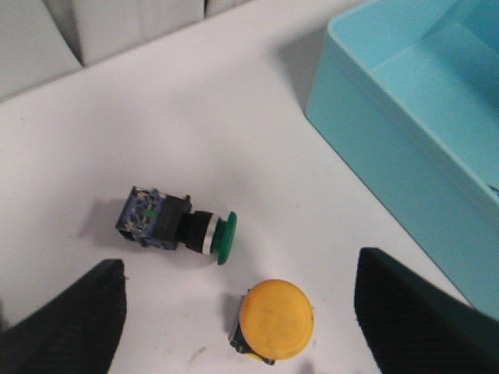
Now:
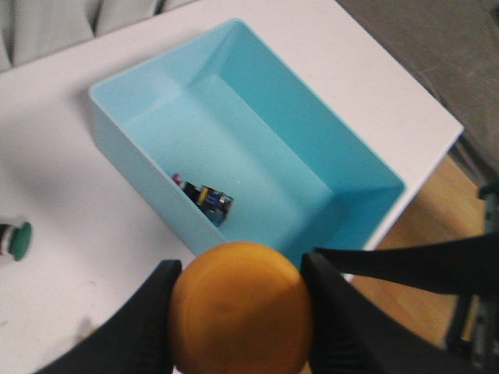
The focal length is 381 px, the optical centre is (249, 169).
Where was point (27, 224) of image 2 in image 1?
[233, 214]
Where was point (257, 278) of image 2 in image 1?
moved
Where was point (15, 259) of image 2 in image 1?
[219, 261]
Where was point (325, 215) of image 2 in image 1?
out of view
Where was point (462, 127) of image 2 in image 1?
out of view
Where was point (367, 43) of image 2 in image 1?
out of view
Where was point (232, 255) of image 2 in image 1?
moved
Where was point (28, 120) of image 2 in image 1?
[227, 82]
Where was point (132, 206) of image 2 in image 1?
[353, 201]
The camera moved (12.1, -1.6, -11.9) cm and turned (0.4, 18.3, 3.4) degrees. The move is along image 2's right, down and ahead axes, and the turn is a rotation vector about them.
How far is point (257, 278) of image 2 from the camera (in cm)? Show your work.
Same point in image 1: it moved, so can't triangulate
Estimated depth ≈ 9.1 cm
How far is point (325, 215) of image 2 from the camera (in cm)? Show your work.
Same point in image 1: out of view, so can't triangulate
Estimated depth ≈ 53.5 cm
